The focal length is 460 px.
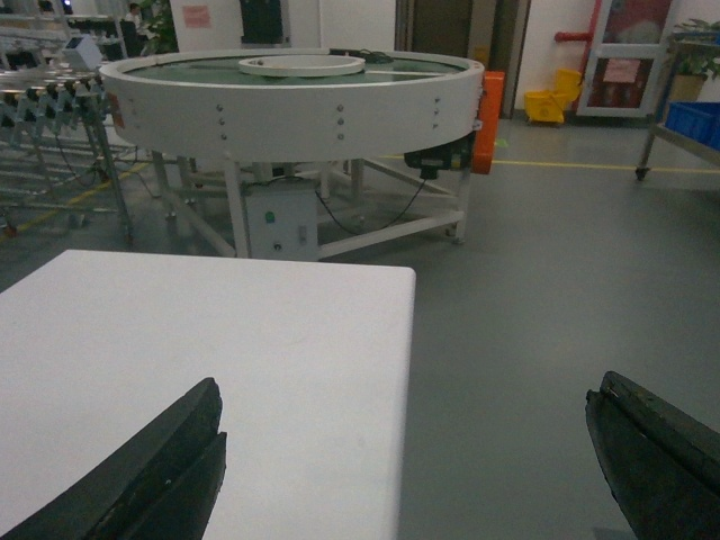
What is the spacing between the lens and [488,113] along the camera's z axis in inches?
77.03

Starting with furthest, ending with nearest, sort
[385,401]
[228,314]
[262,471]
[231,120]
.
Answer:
[231,120]
[228,314]
[385,401]
[262,471]

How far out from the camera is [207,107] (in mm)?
1443

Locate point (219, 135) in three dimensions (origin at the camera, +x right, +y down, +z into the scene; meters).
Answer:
(-0.491, -0.475, 1.477)

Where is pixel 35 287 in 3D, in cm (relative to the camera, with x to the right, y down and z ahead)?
(-41.1, 0.7, 55.4)

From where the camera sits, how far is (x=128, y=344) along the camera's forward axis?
455 millimetres

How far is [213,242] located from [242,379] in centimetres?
168.6

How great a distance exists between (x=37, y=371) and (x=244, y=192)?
125.5 centimetres

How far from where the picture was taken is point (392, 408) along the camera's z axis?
1.253 ft

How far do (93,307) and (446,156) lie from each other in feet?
5.681

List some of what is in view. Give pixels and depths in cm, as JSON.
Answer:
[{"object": "white table", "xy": [226, 326], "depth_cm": 48.1}]

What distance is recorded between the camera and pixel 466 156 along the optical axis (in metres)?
1.987

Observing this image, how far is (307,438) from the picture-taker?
355 millimetres

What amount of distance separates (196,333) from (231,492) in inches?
7.88

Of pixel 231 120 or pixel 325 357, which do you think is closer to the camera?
pixel 325 357

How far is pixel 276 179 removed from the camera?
1.715 metres

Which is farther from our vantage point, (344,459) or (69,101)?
(69,101)

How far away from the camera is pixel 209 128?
1.473m
